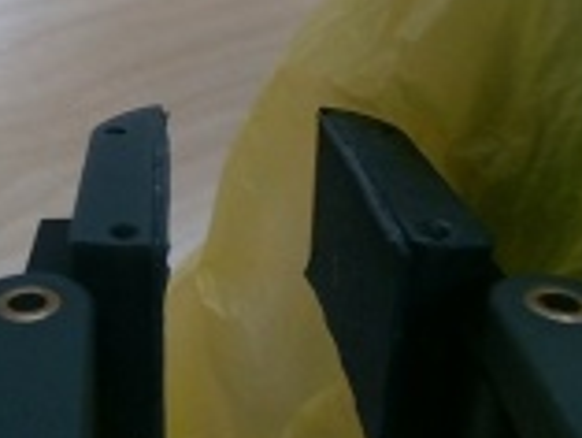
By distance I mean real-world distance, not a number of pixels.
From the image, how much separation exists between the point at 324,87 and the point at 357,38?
0.035ft

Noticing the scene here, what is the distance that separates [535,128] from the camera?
96 millimetres

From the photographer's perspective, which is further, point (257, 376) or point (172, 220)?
point (172, 220)

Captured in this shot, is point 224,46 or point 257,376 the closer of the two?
point 257,376

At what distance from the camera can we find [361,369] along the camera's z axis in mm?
89

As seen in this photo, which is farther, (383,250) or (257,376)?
(257,376)

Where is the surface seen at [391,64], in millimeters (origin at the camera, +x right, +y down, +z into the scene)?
(12, -20, 103)

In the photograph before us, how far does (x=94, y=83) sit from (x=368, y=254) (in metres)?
0.177

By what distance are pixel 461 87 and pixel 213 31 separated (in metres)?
0.184

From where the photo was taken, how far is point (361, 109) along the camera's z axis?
0.110 metres

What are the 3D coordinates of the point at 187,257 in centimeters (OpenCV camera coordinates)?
(-2.7, 1.0, 20.5)

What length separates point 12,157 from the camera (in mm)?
219

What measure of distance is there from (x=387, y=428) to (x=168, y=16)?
0.211 m

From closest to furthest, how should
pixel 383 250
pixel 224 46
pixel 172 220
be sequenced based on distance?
pixel 383 250
pixel 172 220
pixel 224 46

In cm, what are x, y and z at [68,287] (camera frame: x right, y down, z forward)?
(-2.0, 0.6, 7.2)

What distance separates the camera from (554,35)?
0.299 feet

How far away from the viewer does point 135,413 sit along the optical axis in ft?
0.268

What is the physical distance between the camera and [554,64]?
92 millimetres

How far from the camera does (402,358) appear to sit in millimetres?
82

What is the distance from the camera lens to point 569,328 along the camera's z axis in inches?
2.82

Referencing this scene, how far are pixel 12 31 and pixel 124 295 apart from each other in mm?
194

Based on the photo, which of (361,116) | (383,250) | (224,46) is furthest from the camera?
(224,46)
